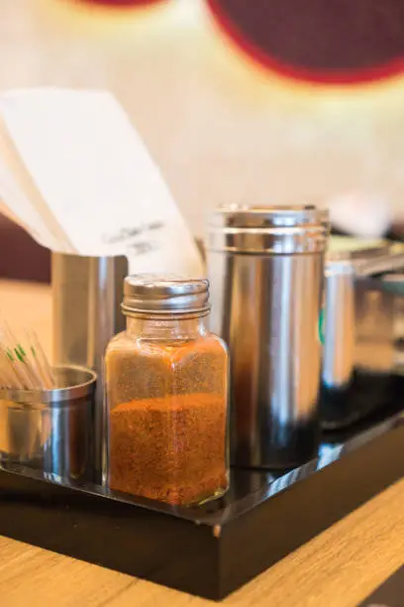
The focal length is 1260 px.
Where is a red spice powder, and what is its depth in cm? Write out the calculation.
Pixel: (169, 447)
Edges: (110, 454), (225, 441)
Size in pixels = sqrt((225 - 110)^2 + (454 - 441)^2) = 116 px
Physical size ≈ 5.2 cm
Distance = focal length * physical size / size in pixels = 1260 * 5.2 / 116 = 56.5 cm
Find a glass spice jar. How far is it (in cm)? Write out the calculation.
Pixel: (166, 394)
Edges: (162, 277), (170, 503)
Size in pixels = sqrt((170 - 162)^2 + (503 - 277)^2) = 226 px
Physical size ≈ 10.3 cm
Distance = focal length * physical size / size in pixels = 1260 * 10.3 / 226 = 57.4 cm
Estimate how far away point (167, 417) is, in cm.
56.6
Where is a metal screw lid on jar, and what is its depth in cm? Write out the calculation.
Pixel: (268, 229)
Edges: (209, 229), (328, 229)
Size in pixels = 328 - 209 = 119 px
Physical size ≈ 5.9 cm
Distance = focal length * physical size / size in pixels = 1260 * 5.9 / 119 = 62.5 cm
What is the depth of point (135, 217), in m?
0.661
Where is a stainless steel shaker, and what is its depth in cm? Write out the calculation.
Pixel: (270, 327)
Edges: (264, 208), (276, 466)
Size in pixels = sqrt((276 - 264)^2 + (466 - 208)^2) = 258 px
Physical size ≈ 13.0 cm
Distance = focal length * physical size / size in pixels = 1260 * 13.0 / 258 = 63.5 cm
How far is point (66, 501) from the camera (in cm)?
56.2
